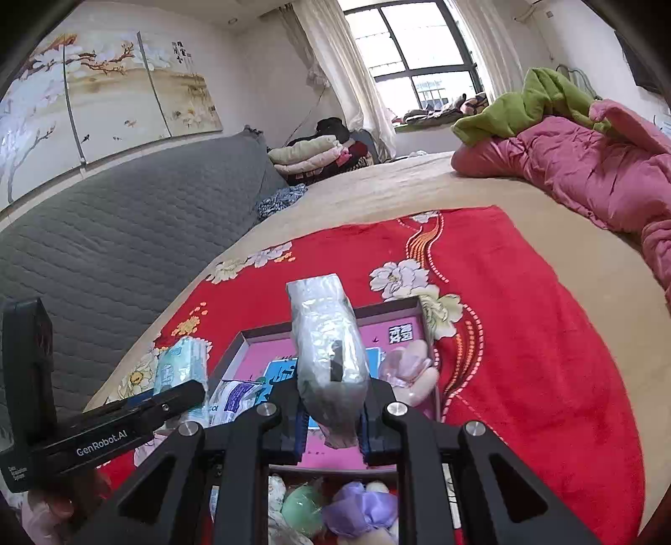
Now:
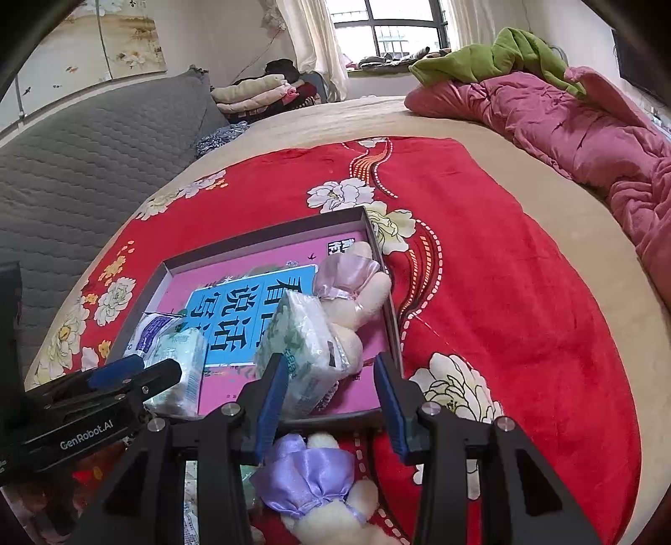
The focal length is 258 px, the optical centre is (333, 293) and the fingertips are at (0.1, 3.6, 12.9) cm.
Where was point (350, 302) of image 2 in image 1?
[406, 390]
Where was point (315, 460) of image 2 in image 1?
[370, 500]
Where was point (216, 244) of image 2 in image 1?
[290, 322]
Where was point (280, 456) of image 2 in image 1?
[345, 496]
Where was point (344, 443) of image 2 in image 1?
[392, 490]
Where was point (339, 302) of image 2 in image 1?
[398, 389]
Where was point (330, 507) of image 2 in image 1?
[377, 533]
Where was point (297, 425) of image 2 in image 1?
[358, 475]
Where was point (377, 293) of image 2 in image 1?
[427, 384]
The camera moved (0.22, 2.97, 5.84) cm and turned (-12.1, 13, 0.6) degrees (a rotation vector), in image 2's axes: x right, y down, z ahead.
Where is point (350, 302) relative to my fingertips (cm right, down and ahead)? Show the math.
Same point in image 1: (406, 390)
Lens distortion: too large to triangulate
Estimated depth ≈ 16.7 cm
Right of the camera = (x − centre x) × depth ÷ focal length = (350 − 333) × 16.7 ÷ 258 = 1.1 cm
Down from the camera = (y − centre y) × depth ÷ focal length = (302 − 293) × 16.7 ÷ 258 = 0.6 cm
From the fingertips = (right, down, depth) − fingertips = (1.1, 0.6, 16.7) − (0.1, 3.6, 12.9) = (1.0, -3.0, 3.8) cm
Between the fingers? no
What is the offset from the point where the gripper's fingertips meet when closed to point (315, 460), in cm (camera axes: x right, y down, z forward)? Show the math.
Same point in image 1: (370, 500)
Lens distortion: too large to triangulate
Estimated depth ≈ 11.9 cm
Right of the camera ≈ -1.0 cm
Down from the camera ≈ 9.1 cm
From the fingertips = (right, down, depth) − fingertips = (-1.0, 9.1, 11.9) − (0.1, 3.6, 12.9) = (-1.1, 5.5, -1.0) cm
Between the fingers? no
